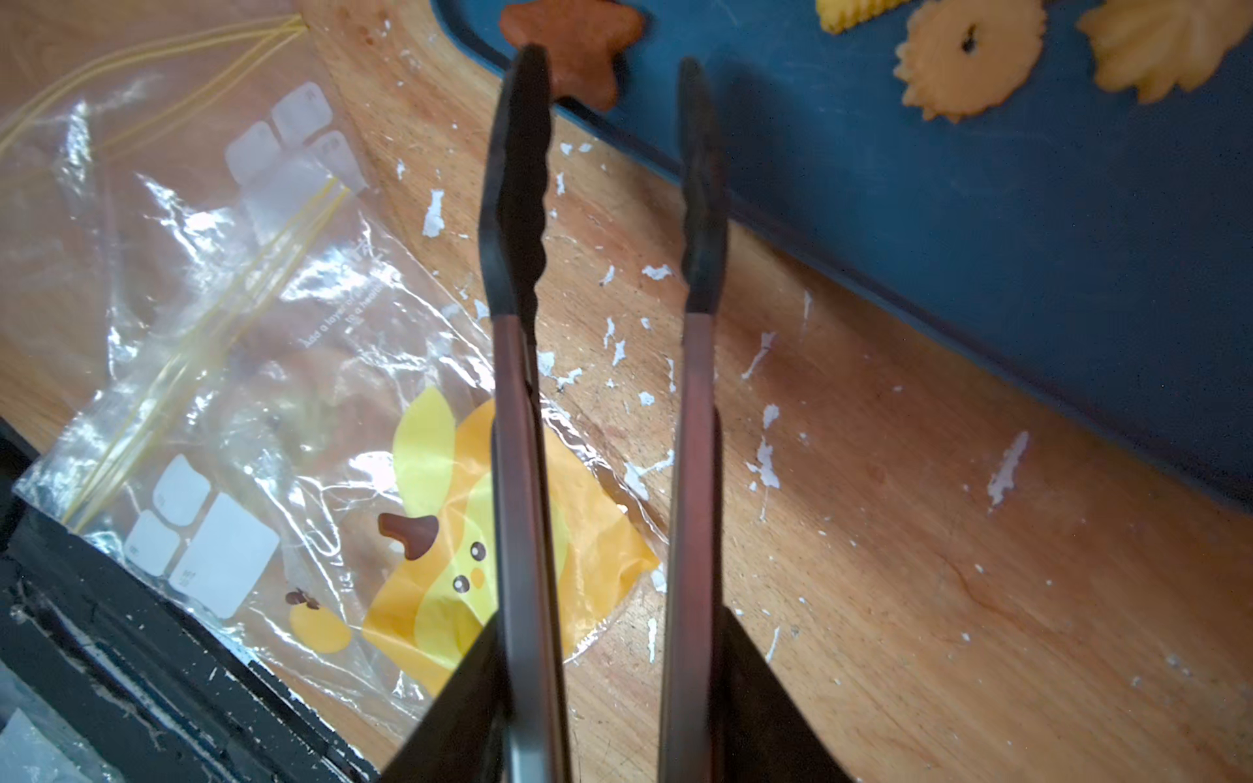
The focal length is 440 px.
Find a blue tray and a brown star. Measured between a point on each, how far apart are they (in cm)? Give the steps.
Blue tray: pixel (1046, 230), depth ≈ 15.8 cm
Brown star: pixel (585, 30), depth ≈ 16.6 cm
Difference in the image plane ≈ 18.2 cm
Depth difference = 16.6 − 15.8 = 0.8 cm
Distance = √(difference in the image plane² + depth difference²) = √(18.2² + 0.8²) = 18.2 cm
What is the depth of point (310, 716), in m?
0.23
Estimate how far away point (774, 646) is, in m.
0.19
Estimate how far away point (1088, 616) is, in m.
0.17
